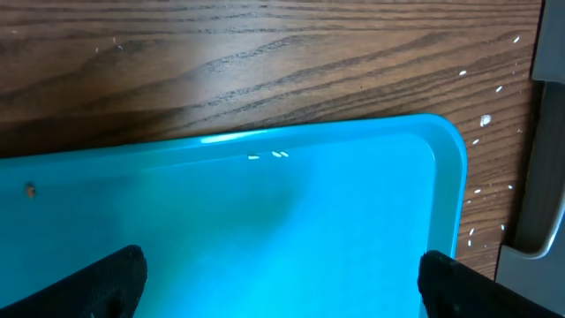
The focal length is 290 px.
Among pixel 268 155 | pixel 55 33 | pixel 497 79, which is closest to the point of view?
pixel 55 33

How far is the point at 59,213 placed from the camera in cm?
14.0

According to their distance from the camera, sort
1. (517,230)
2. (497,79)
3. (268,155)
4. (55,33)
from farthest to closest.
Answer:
(517,230) → (497,79) → (268,155) → (55,33)

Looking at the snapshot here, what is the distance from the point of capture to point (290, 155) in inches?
6.82

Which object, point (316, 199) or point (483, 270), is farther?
point (483, 270)

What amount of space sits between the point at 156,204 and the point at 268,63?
3.85 inches

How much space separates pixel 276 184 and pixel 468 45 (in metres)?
0.165

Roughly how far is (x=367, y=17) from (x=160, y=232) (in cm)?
17.2

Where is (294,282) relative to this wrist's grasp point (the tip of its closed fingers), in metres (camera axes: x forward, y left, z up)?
(0.104, -0.009, -0.051)

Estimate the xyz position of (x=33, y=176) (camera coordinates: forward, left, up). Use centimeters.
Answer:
(13.0, 11.5, -0.7)

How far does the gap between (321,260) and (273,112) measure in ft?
0.360

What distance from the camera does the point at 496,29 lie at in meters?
0.203

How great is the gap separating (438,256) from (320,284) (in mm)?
137

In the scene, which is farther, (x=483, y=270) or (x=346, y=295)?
(x=483, y=270)

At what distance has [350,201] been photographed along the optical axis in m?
0.197

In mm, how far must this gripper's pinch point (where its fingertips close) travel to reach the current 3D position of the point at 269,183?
81

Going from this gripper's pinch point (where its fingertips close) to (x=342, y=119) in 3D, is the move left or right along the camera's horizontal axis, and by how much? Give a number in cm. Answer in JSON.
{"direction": "right", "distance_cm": 3.8}

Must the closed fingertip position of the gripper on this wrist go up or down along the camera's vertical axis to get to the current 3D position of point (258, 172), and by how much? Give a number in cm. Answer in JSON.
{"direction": "up", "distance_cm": 2.6}

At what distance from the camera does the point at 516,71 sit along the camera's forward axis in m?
0.220

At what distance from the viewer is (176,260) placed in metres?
0.166

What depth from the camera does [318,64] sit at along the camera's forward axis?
0.166 metres

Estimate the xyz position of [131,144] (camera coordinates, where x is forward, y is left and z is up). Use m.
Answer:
(0.145, 0.077, 0.008)

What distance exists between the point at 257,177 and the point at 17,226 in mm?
119

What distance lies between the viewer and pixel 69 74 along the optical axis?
12.8 centimetres

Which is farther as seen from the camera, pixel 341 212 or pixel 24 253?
pixel 341 212

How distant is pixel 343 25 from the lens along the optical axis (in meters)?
0.165

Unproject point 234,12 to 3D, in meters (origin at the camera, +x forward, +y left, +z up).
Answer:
(0.144, 0.025, 0.075)
